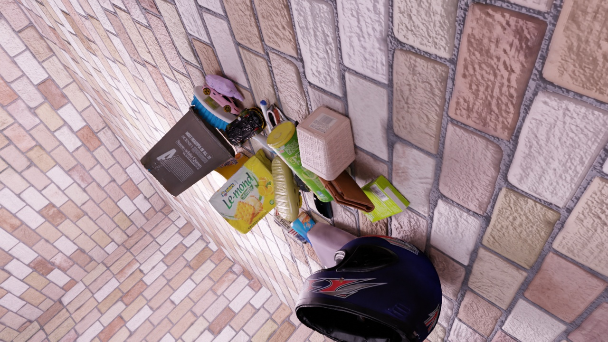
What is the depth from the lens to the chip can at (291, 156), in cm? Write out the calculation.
Edges: (283, 121), (325, 202)
Actual span across the line of sight ≈ 20.6 cm
Span in the image = √((325 - 283)² + (202 - 121)²) = 91 px
Focal length ≈ 440 px
Distance from the camera = focal length × actual span / span in the image = 440 × 20.6 / 91 = 99.6 cm
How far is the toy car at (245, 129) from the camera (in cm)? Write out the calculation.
Edges: (226, 138), (262, 113)
Actual span across the line of sight ≈ 11.4 cm
Span in the image = √((262 - 226)² + (138 - 113)²) = 44 px
Distance from the camera = focal length × actual span / span in the image = 440 × 11.4 / 44 = 114.0 cm
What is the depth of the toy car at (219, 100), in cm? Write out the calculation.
Edges: (202, 86), (239, 113)
Actual span across the line of sight ≈ 12.3 cm
Span in the image = √((239 - 202)² + (113 - 86)²) = 46 px
Distance from the camera = focal length × actual span / span in the image = 440 × 12.3 / 46 = 117.7 cm
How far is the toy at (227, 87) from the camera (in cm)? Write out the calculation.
Edges: (205, 79), (243, 97)
Actual span across the line of sight ≈ 10.6 cm
Span in the image = √((243 - 205)² + (97 - 79)²) = 42 px
Distance from the camera = focal length × actual span / span in the image = 440 × 10.6 / 42 = 111.0 cm
